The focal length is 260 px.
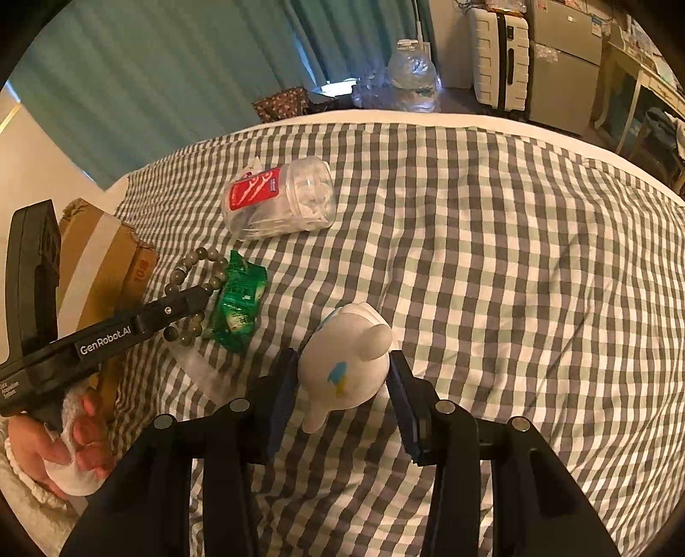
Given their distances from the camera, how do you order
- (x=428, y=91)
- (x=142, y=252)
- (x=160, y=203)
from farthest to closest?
1. (x=428, y=91)
2. (x=160, y=203)
3. (x=142, y=252)

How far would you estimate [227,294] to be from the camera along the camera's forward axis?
0.663 feet

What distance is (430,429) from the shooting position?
0.216 feet

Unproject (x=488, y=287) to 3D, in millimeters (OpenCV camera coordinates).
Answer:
(100, 1, 161)

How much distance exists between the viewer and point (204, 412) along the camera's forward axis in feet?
0.628

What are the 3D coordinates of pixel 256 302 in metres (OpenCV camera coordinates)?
(-0.069, 0.012, 0.205)

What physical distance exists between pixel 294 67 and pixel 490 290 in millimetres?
1960

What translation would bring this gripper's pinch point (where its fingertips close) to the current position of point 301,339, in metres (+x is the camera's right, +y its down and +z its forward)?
(-0.032, 0.002, 0.061)

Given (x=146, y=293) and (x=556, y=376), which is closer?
(x=556, y=376)

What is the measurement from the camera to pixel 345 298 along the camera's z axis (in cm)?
19.2

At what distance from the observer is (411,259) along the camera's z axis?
0.185 metres

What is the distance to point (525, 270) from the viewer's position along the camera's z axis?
0.506 feet

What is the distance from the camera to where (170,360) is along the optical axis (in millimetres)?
229

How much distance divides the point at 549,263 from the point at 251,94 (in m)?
1.620

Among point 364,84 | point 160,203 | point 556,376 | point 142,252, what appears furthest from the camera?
point 364,84

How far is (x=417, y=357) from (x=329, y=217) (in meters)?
0.131

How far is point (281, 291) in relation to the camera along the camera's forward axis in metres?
0.211

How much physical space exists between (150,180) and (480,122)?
55.8 cm

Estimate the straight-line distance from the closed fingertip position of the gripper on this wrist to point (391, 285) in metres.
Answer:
0.075

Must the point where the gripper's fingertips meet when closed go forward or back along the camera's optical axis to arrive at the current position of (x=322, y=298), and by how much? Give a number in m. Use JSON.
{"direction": "forward", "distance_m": 0.068}

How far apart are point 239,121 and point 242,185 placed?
122.3cm

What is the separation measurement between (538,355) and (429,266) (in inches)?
3.94

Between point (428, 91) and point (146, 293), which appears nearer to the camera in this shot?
point (146, 293)

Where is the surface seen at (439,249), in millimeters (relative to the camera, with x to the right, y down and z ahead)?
(69, -27, 178)

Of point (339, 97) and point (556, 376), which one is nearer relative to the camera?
point (556, 376)

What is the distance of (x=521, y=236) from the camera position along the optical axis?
0.158m

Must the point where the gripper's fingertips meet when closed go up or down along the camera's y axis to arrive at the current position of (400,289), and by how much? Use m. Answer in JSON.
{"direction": "up", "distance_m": 0.034}
